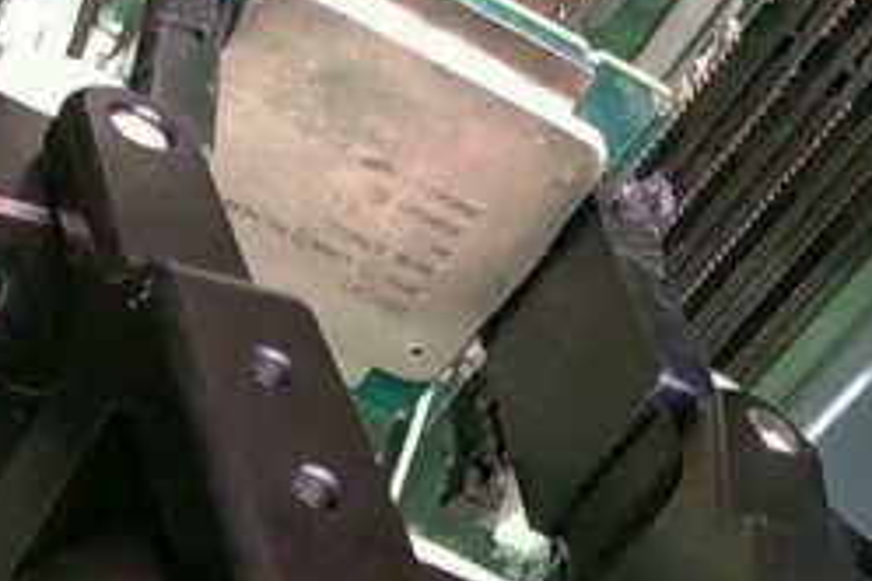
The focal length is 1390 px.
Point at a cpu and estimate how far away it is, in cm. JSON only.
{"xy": [404, 204], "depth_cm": 14.9}
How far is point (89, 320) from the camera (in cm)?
10.0
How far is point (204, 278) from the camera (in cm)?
9.4
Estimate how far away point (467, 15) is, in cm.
14.4
